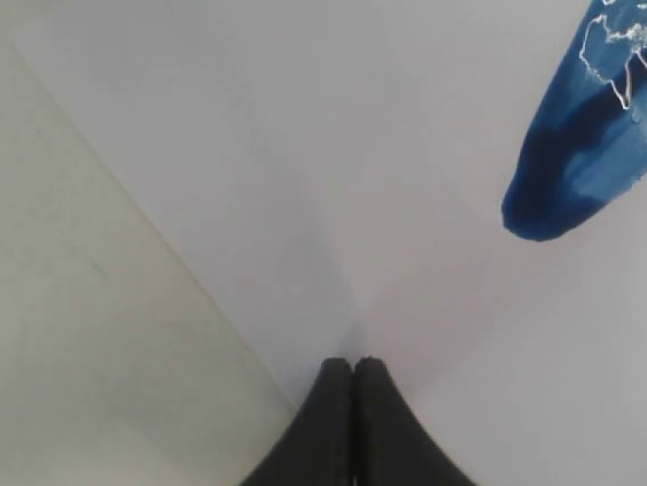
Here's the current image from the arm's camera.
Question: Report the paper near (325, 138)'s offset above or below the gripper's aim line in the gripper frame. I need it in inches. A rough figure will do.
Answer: up by 2

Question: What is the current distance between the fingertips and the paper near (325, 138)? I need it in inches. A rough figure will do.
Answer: 2

